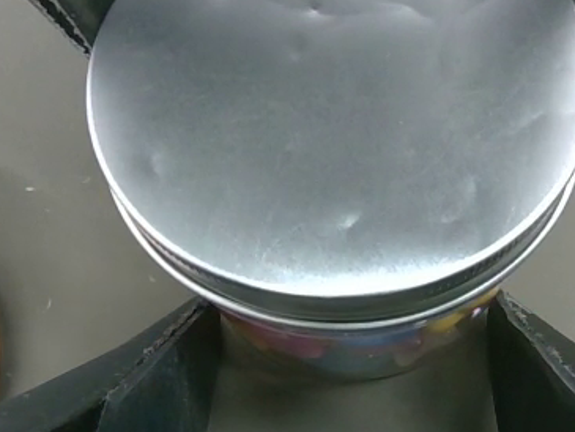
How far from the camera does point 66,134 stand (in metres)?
0.181

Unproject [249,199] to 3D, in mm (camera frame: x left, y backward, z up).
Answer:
(5, -92, 2)

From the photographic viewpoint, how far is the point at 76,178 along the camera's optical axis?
17.5cm

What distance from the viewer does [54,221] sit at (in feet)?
0.558

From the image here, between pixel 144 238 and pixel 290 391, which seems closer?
pixel 144 238

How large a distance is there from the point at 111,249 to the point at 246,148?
82 mm

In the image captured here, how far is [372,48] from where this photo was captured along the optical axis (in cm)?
9.9

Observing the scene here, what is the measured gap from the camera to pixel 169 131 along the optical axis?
9.8 centimetres

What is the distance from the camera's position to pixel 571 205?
0.516ft

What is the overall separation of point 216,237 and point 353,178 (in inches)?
0.86

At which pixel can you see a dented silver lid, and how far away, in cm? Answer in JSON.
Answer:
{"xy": [339, 90], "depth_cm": 9.7}

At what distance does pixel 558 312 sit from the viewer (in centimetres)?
14.6

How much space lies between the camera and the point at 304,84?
9.8cm

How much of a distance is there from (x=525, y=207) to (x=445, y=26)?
3.4cm

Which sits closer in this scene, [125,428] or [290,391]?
[125,428]

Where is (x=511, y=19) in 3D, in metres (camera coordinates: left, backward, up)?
(-0.037, -0.098, 0.032)
